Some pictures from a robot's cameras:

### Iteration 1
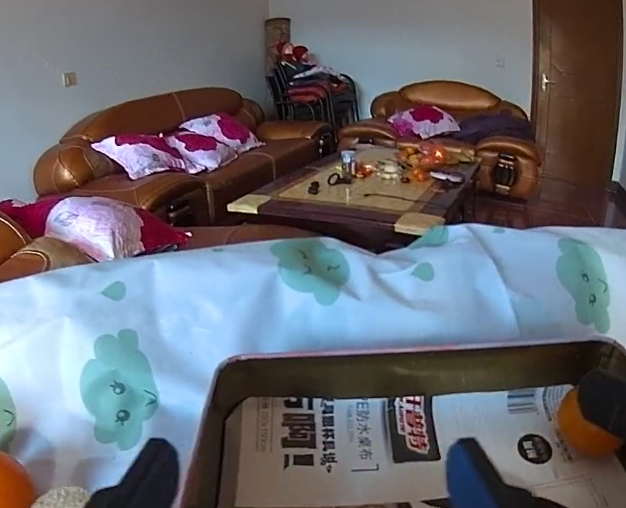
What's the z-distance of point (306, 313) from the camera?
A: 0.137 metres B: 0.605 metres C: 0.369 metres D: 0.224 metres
D: 0.224 metres

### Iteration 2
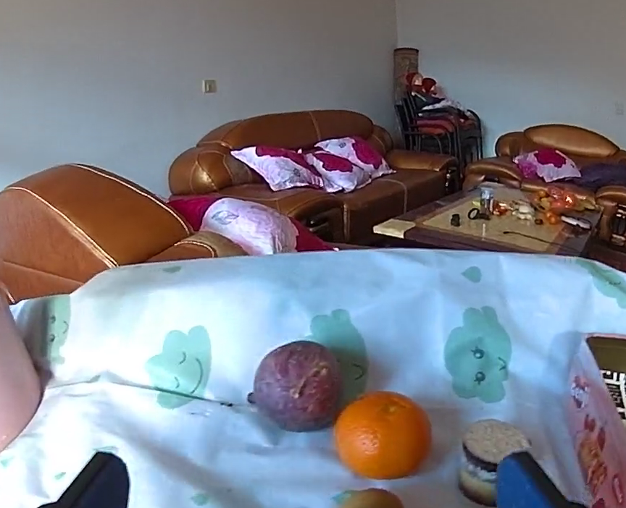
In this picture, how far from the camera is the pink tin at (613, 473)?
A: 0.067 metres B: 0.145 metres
B: 0.145 metres
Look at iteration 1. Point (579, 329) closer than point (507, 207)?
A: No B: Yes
B: Yes
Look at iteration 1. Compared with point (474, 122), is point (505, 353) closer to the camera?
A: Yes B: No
A: Yes

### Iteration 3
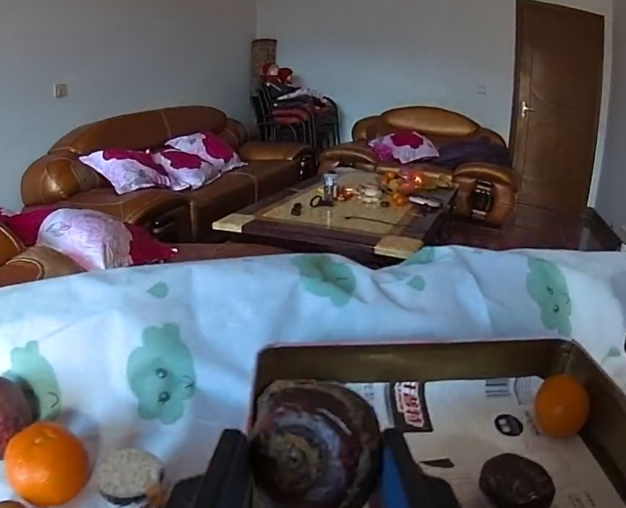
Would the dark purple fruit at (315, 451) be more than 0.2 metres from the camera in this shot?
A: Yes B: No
B: No

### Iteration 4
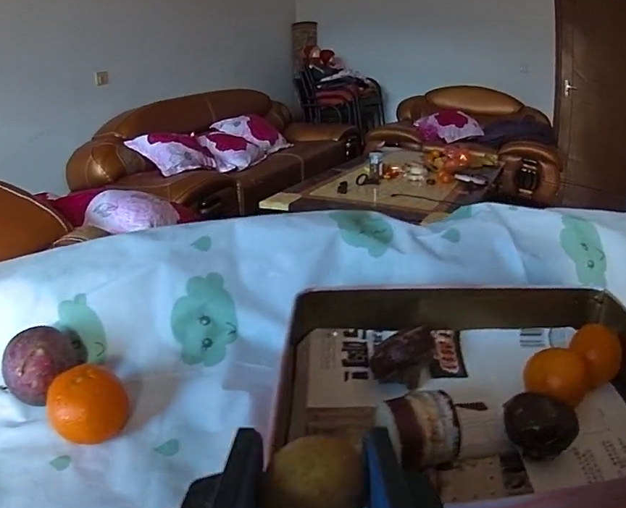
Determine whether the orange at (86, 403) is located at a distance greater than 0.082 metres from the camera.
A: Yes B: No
A: Yes
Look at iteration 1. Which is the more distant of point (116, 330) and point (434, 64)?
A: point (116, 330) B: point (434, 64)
B: point (434, 64)
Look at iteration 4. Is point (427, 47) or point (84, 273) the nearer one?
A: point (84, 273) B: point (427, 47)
A: point (84, 273)

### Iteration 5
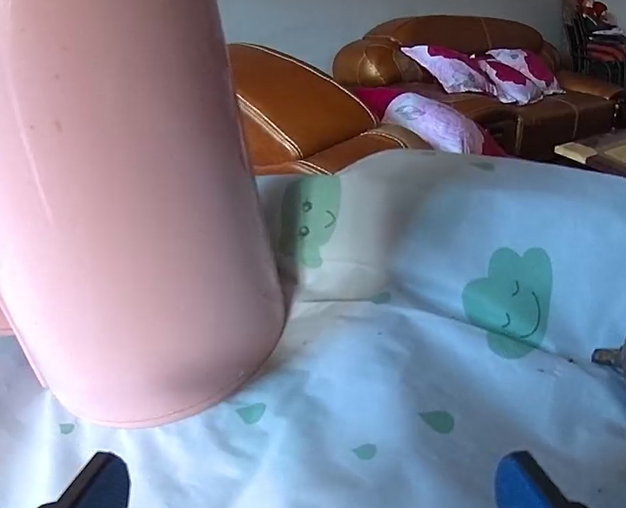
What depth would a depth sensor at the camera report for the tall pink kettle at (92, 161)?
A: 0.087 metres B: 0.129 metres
B: 0.129 metres
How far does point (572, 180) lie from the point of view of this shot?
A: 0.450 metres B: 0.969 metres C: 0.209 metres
C: 0.209 metres
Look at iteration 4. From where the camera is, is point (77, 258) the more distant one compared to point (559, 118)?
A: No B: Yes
A: No
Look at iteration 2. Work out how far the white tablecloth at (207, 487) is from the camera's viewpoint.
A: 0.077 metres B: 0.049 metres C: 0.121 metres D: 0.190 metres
D: 0.190 metres

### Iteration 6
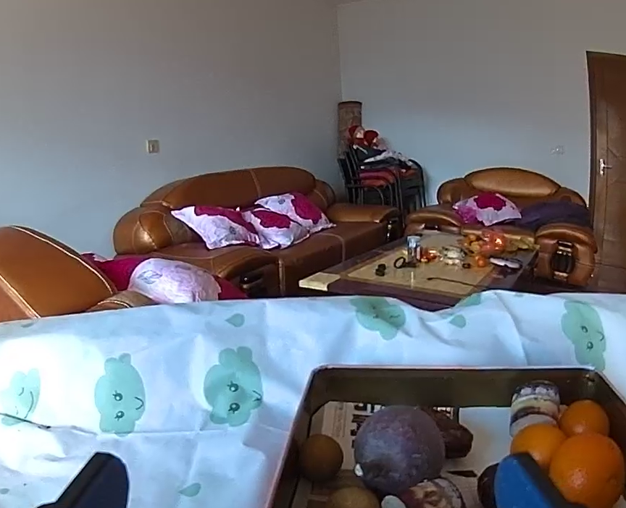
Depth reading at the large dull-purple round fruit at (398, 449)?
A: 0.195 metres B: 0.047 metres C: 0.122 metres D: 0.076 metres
A: 0.195 metres
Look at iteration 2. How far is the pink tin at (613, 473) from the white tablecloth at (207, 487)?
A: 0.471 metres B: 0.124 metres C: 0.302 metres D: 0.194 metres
D: 0.194 metres
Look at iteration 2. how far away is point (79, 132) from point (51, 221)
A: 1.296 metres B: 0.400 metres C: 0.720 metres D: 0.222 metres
A: 1.296 metres
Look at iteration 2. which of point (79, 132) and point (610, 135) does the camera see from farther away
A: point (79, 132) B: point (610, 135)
B: point (610, 135)
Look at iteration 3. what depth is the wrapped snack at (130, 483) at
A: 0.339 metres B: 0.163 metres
B: 0.163 metres
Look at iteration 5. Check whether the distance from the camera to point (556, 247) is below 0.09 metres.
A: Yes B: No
B: No
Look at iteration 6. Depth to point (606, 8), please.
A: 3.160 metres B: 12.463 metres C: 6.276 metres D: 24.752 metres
A: 3.160 metres
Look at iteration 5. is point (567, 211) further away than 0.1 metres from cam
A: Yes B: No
A: Yes
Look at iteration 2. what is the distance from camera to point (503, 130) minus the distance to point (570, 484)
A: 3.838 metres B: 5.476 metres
A: 3.838 metres
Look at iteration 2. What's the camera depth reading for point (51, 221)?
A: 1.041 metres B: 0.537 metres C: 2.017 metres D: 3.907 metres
A: 1.041 metres
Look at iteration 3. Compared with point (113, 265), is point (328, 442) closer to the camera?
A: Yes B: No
A: Yes
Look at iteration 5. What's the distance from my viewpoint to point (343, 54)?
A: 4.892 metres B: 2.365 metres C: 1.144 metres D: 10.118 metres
B: 2.365 metres
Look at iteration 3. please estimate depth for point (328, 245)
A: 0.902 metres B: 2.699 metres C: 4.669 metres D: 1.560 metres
D: 1.560 metres
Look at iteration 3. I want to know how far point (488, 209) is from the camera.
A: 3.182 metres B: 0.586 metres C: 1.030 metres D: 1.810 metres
A: 3.182 metres
